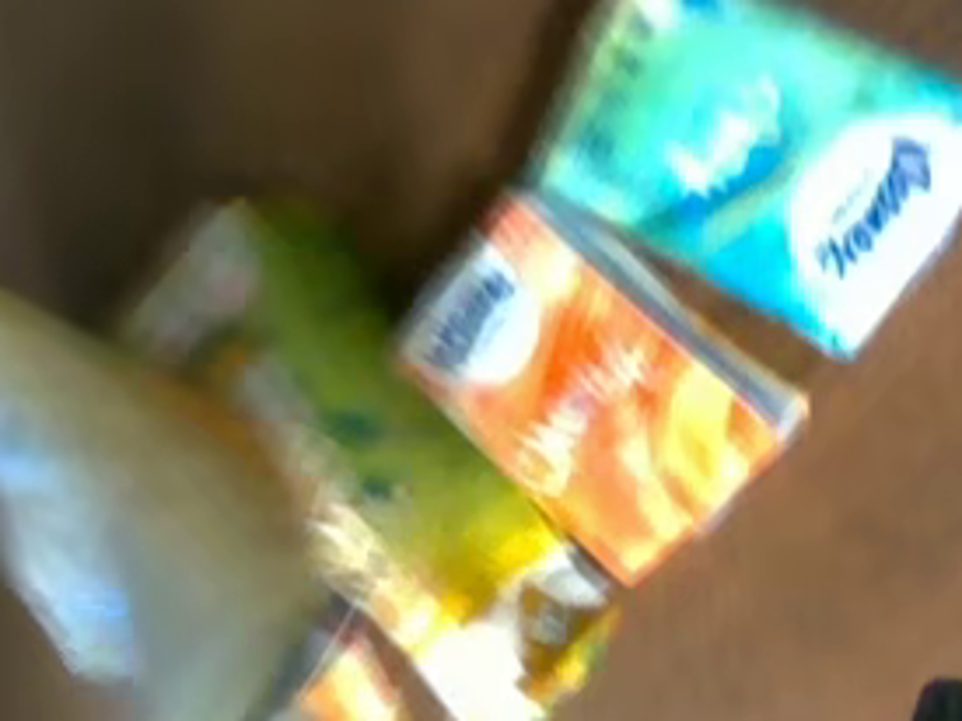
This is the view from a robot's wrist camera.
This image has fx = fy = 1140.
I'm about to grab the orange packet. How wide is it? I need it in cm. Leave out the unit. -> 5.4
Estimate the distance from the camera to the orange packet. I need it in cm. Leave out the unit. -> 23.5
Can you estimate how long the orange packet is? I need it in cm. Leave out the unit. -> 7.6
